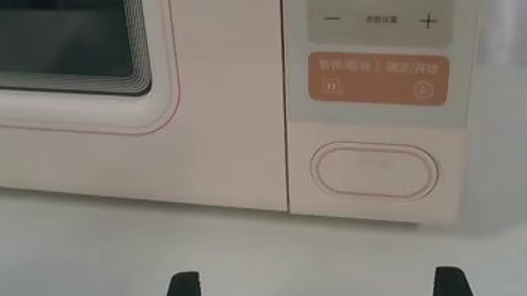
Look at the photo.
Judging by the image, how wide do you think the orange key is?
0.022 m.

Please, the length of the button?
0.057 m.

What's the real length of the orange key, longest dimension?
0.059 m.

